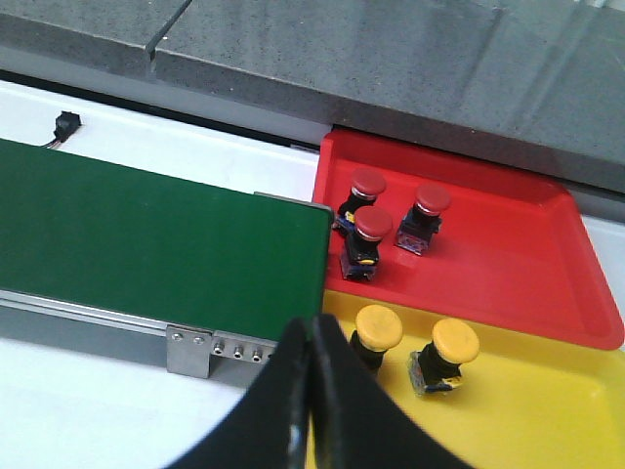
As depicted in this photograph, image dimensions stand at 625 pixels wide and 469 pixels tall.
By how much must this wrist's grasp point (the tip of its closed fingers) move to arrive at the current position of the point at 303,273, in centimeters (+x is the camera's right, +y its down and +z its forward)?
(-0.8, 1.0, 28.4)

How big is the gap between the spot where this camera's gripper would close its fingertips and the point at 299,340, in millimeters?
19

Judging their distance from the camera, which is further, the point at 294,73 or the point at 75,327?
the point at 294,73

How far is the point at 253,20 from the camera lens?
0.646 m

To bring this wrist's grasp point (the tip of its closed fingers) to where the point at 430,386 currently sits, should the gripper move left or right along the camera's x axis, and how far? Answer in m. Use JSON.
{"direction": "right", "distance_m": 0.098}

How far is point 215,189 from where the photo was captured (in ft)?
1.464

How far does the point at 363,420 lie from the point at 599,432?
458mm

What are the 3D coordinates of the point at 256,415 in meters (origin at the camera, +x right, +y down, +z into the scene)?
(-0.008, 0.030, 0.074)

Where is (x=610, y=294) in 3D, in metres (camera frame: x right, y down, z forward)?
(0.311, 0.074, 0.501)

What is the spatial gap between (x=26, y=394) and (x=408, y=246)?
0.378 meters

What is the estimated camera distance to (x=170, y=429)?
1.196ft

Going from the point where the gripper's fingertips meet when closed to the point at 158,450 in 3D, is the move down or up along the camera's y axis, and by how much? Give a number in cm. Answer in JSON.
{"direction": "down", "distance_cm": 13.4}

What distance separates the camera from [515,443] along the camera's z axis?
405 mm

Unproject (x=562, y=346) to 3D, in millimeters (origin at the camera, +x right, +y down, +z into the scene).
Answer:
(235, 114, 451)

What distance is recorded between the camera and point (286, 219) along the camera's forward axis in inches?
17.28

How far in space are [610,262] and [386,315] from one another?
373 millimetres

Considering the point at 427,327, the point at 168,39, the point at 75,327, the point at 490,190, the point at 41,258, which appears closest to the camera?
the point at 41,258

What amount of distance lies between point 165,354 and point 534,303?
379 millimetres

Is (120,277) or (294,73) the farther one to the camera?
(294,73)

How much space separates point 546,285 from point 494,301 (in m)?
0.076

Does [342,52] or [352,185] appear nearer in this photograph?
[352,185]

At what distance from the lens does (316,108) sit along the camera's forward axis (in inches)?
22.59

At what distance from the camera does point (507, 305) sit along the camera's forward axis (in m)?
0.508

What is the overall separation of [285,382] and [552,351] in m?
0.447

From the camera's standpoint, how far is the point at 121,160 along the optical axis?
553 millimetres

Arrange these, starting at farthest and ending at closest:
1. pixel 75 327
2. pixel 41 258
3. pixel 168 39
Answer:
pixel 168 39, pixel 75 327, pixel 41 258

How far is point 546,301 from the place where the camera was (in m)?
0.522
